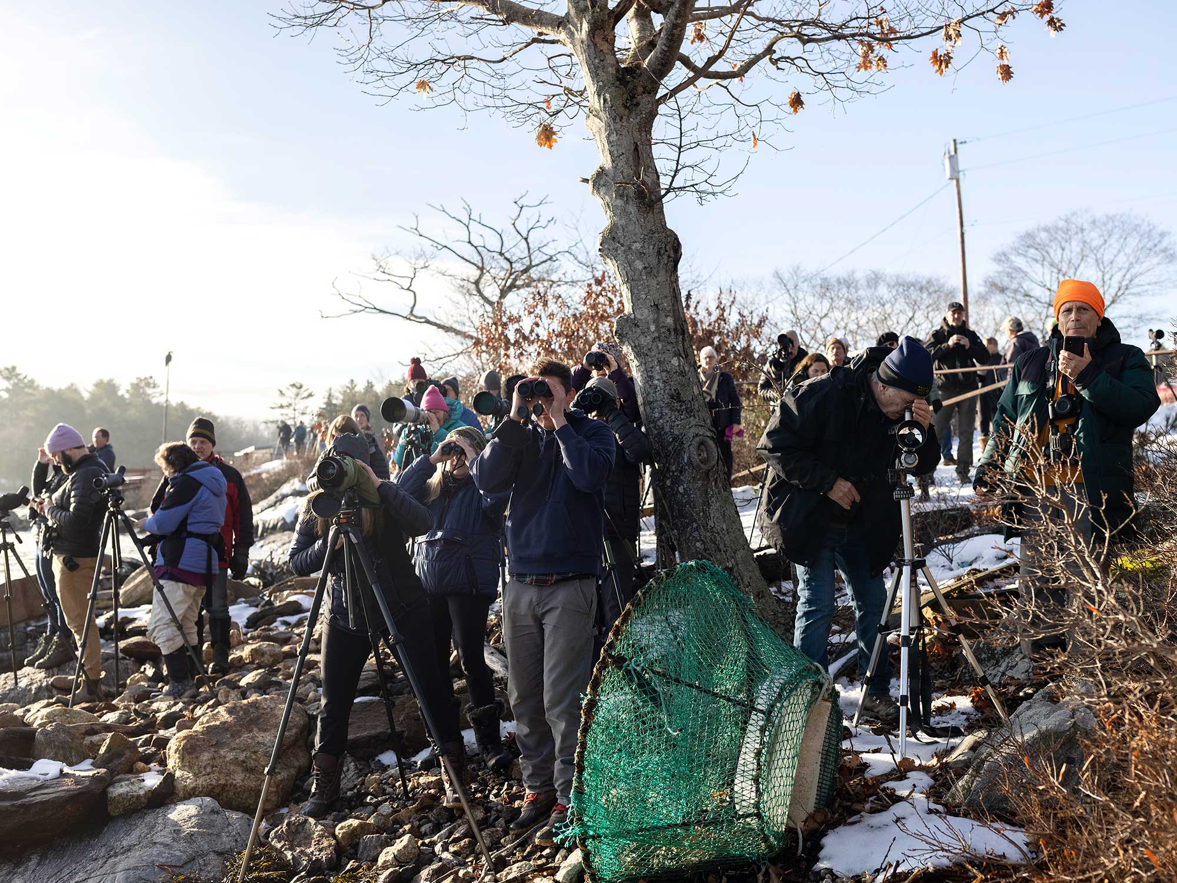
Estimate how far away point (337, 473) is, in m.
4.16
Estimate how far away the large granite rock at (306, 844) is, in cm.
428.9
